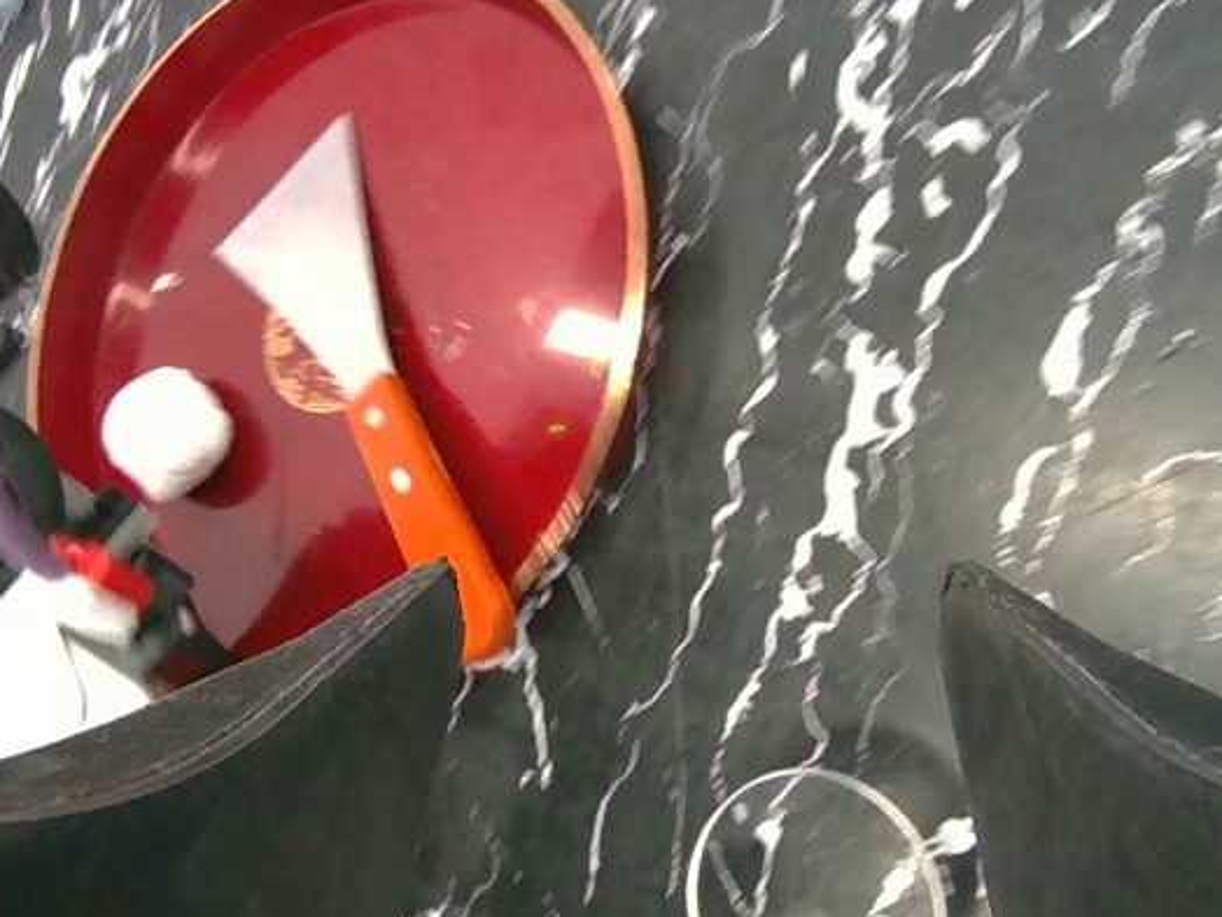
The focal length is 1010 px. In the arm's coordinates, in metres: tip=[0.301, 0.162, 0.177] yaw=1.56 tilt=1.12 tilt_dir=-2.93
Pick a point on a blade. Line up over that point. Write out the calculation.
Blade: at (292, 253)
Spot straight below the gripper: (917, 610)
Offset right in the picture ≈ -0.240 m
Offset up in the picture ≈ 0.147 m
Picture right, in the arm's axes = (cos(yaw), sin(yaw)) = (cos(1.56), sin(1.56)) = (0.011, 1.000)
Picture up, in the arm's axes = (-sin(yaw), cos(yaw)) = (-1.000, 0.011)
Move = offset right · picture right + offset up · picture up = -0.240 · (0.011, 1.000) + 0.147 · (-1.000, 0.011) = (-0.150, -0.238) m
New position = tip + move = (0.301, 0.162) + (-0.150, -0.238) = (0.151, -0.076) m
Distance to move = √((-0.150)² + (-0.238)²) = 0.281 m
Lined up already (within 0.02 m)? 0.281 ≥ 0.02, so no
